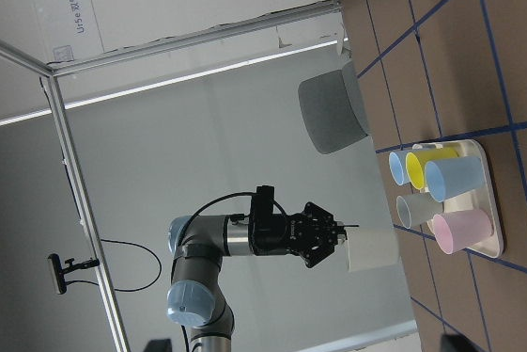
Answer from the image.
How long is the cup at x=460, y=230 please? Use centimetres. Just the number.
9.8
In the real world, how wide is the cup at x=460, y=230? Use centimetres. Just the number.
6.3
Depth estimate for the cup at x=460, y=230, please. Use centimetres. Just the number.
77.4
